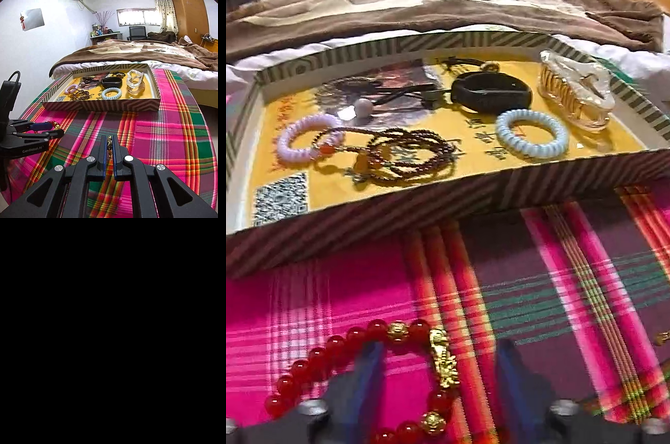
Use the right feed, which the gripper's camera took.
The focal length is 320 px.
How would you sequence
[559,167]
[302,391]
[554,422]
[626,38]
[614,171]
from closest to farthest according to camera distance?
[554,422] < [302,391] < [559,167] < [614,171] < [626,38]

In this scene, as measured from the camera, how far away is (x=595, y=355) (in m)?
0.122

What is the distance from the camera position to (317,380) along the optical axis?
0.111 meters

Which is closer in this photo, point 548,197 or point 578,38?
point 548,197

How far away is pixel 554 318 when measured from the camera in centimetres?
13.4

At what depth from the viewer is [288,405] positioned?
10.1 centimetres

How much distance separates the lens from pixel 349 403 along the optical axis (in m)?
0.075

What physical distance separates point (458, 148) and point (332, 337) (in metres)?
0.139

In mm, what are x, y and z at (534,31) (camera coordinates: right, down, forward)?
(207, -468, 641)

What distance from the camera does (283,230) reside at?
12.6cm

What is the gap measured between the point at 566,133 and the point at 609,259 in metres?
0.101

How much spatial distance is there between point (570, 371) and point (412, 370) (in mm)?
68

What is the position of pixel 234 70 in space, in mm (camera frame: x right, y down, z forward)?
(-420, -323, 474)

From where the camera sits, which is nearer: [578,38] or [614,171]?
[614,171]

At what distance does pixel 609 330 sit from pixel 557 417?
3.08 inches

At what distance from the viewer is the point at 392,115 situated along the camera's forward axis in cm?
23.0

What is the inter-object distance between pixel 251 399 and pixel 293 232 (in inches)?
3.10

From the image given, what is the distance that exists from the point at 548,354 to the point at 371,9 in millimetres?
937

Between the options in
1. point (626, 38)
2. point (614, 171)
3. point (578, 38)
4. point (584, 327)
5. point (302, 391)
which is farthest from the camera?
point (626, 38)

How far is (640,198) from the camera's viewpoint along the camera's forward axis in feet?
0.624

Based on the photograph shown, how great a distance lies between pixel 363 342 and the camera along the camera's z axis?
0.395ft

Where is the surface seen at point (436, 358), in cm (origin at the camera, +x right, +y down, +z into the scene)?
(-0.4, 5.3, 11.4)
